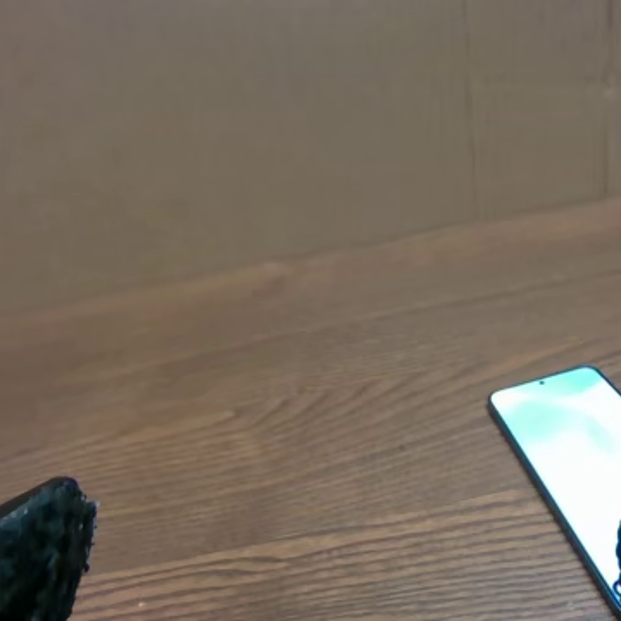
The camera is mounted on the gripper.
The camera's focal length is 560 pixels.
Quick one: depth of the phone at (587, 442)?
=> 31.2cm
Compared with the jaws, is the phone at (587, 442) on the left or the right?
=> right
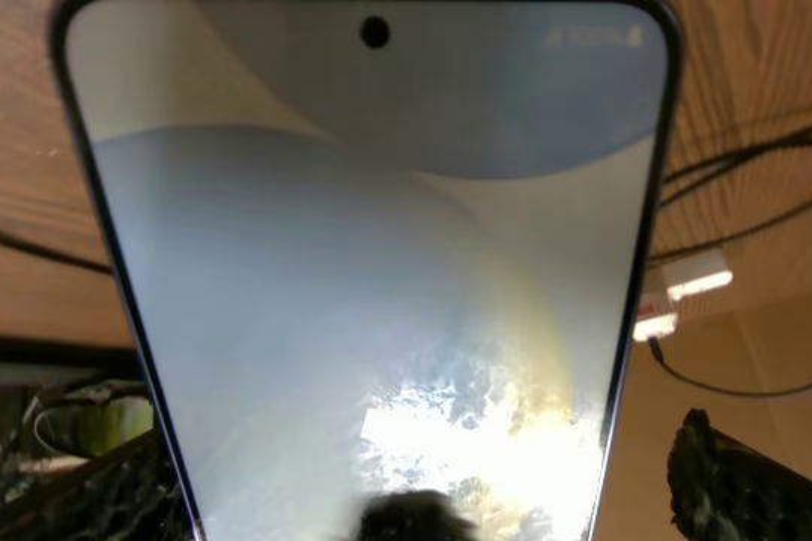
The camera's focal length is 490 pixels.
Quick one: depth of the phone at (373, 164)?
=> 5.9cm
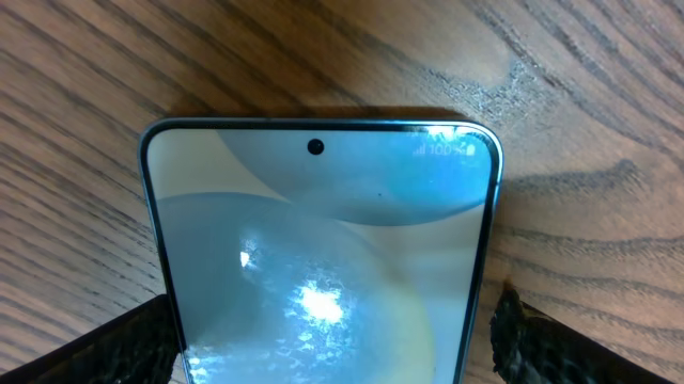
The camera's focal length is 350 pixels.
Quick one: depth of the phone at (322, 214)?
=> 7.7cm
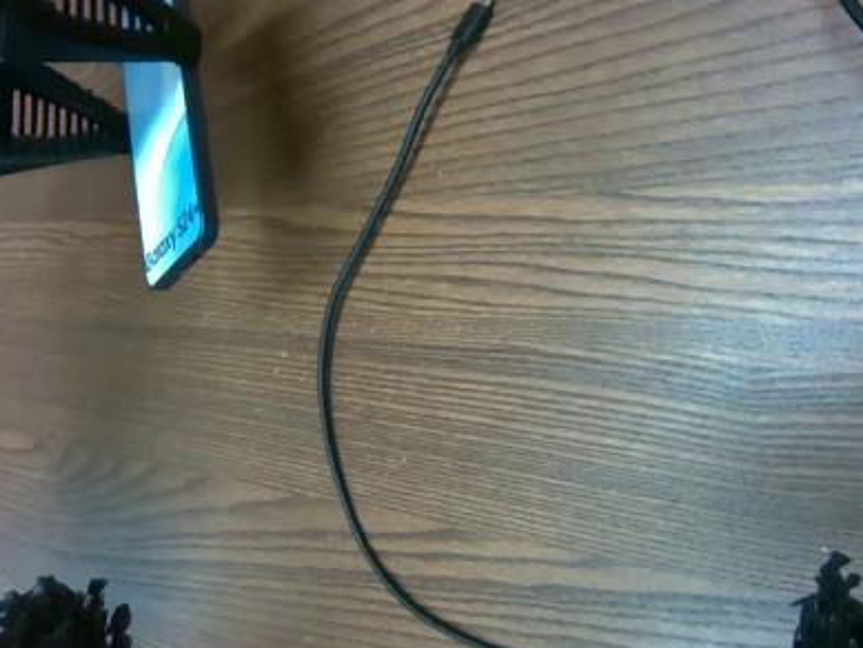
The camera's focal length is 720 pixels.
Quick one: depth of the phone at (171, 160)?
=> 30.9cm
